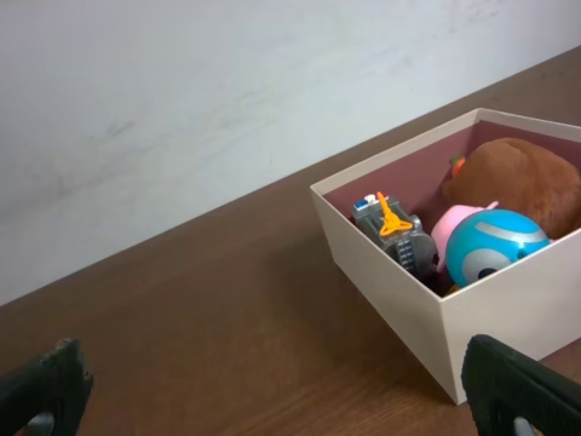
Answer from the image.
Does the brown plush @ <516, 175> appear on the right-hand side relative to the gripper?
yes

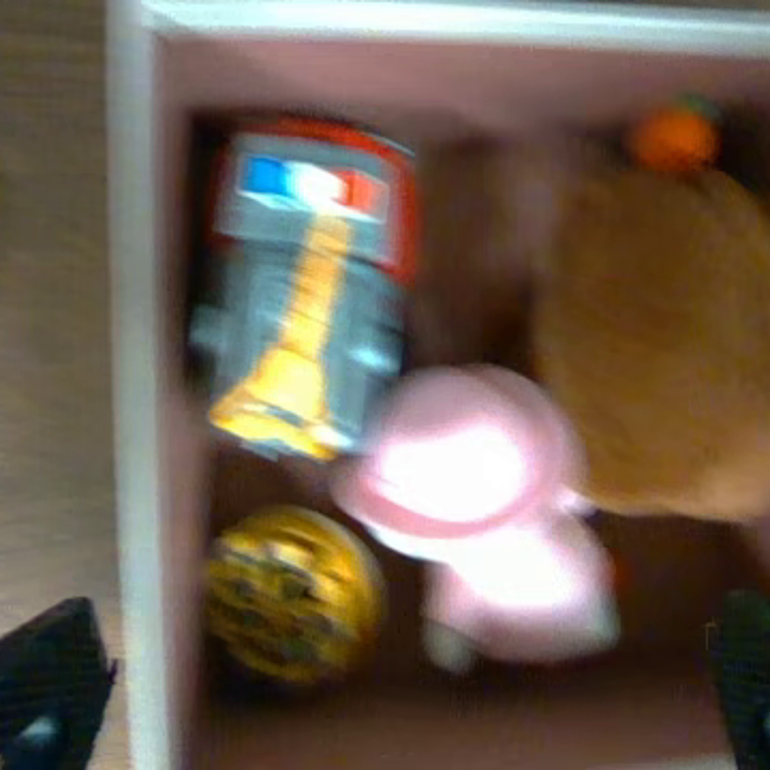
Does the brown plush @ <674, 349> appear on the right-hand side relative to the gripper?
yes

